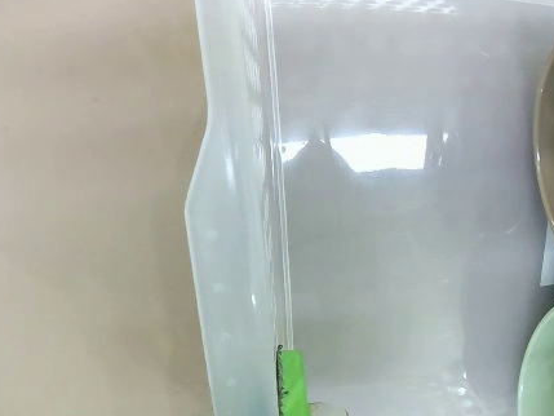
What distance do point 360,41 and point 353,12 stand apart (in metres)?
0.011

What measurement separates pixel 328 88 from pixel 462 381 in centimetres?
13.8

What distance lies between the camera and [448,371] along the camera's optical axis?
186 mm

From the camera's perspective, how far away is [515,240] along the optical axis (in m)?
0.178

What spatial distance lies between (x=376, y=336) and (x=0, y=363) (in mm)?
154

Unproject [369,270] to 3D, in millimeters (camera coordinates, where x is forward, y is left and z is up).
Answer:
(171, -35, -23)

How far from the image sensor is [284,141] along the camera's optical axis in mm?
159

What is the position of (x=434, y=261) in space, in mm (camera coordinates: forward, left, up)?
(174, -61, -20)

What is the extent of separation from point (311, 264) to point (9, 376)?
13.2 cm

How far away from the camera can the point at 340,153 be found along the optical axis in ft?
0.530

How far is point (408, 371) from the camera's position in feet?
0.601

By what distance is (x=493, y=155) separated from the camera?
6.67 inches

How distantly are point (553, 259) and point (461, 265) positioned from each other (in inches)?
1.94

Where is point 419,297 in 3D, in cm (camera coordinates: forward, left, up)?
(17.6, -5.6, -3.4)

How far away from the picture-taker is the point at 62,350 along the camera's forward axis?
0.540 feet

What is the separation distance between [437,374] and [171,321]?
0.376ft

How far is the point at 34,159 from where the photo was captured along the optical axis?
0.149m

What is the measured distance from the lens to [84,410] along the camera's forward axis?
0.171m
